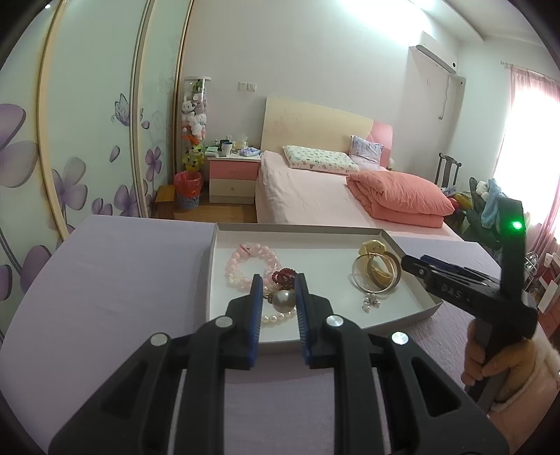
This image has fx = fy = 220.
Given the spot at pixel [247, 222] and the spot at pixel [319, 395], the farther one from the lens is the spot at pixel [247, 222].
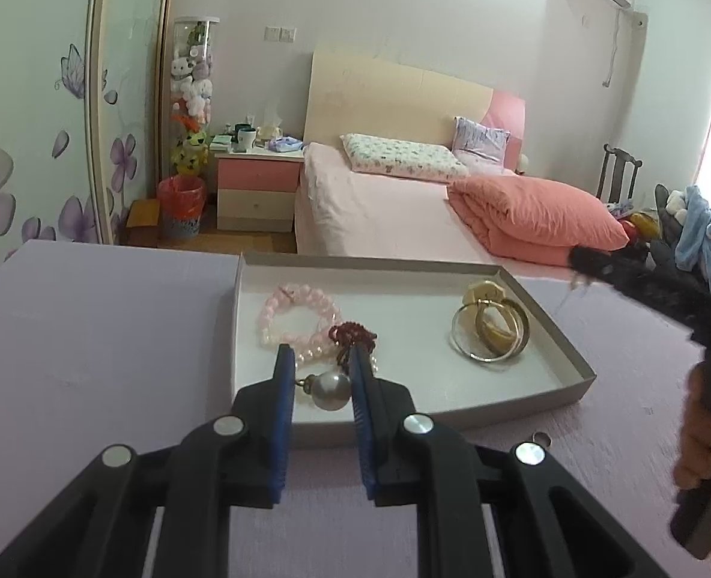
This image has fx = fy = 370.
Given the spot at pixel [9, 255] and the spot at pixel [182, 95], the farther one from the lens is the spot at pixel [182, 95].
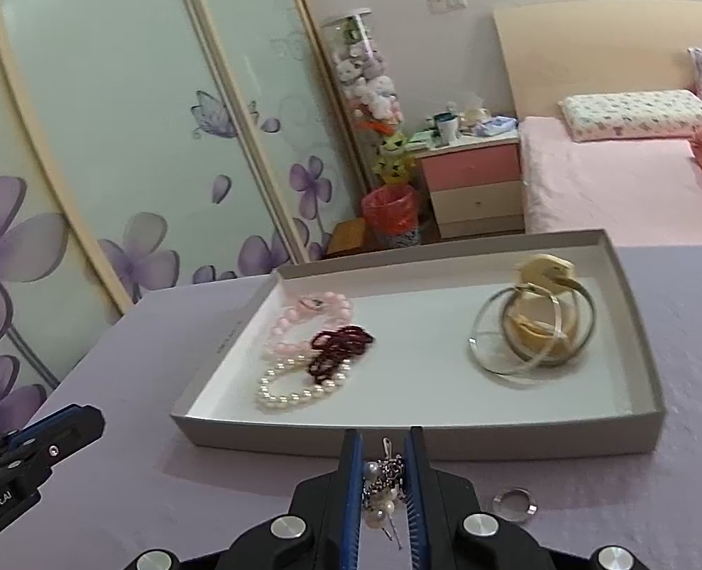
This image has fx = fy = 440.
Given the spot at pixel [211, 29] and the spot at pixel [429, 217], the farther one from the lens is the spot at pixel [429, 217].
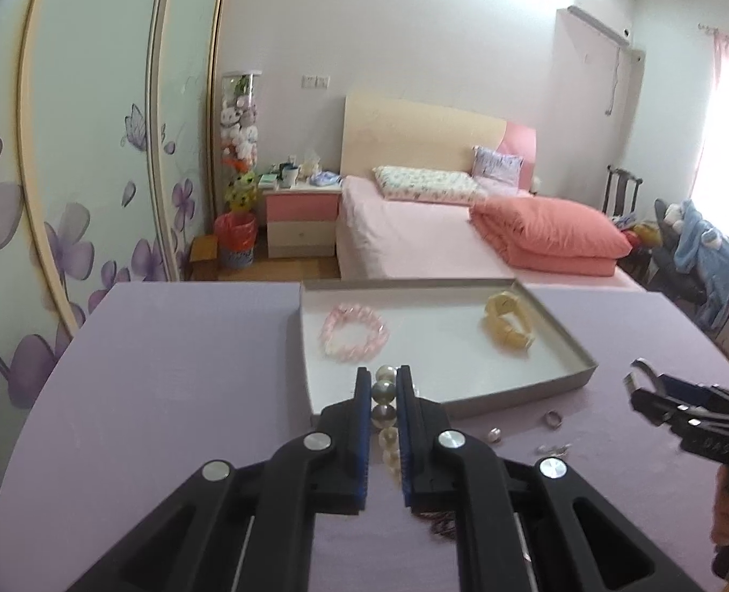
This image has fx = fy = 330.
Given the spot at pixel [534, 72] and the spot at pixel [425, 267], the farther one from the lens is the spot at pixel [534, 72].
